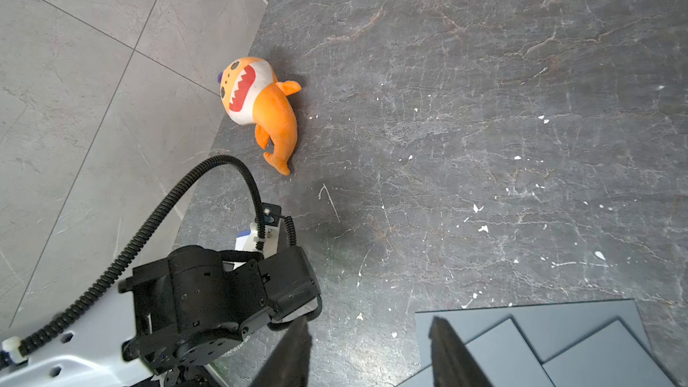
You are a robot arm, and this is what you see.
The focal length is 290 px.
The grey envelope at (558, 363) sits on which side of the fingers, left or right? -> Right.
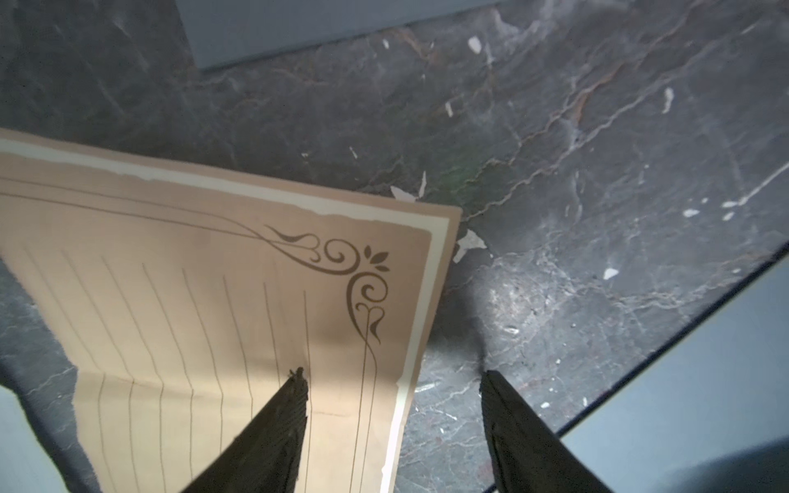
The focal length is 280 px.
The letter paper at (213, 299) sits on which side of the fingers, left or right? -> Left.
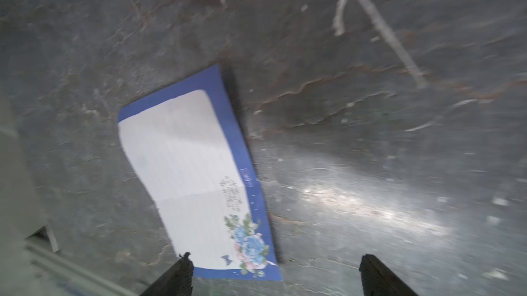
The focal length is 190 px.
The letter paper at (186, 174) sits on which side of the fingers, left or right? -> Left.
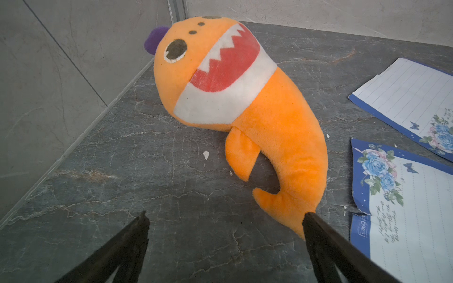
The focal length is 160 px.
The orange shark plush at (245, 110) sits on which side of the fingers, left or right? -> Right.
